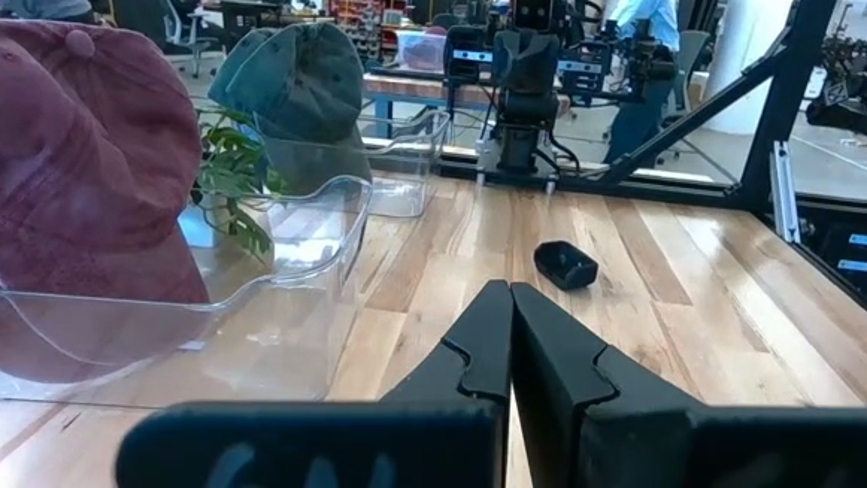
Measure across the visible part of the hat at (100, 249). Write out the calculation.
True size ≈ 21.8 cm
Opposite edges: (100, 29), (100, 373)
Size in the image = 373 - 29 = 344 px
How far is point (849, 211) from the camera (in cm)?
73.8
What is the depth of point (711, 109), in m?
0.71
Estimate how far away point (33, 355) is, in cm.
27.6
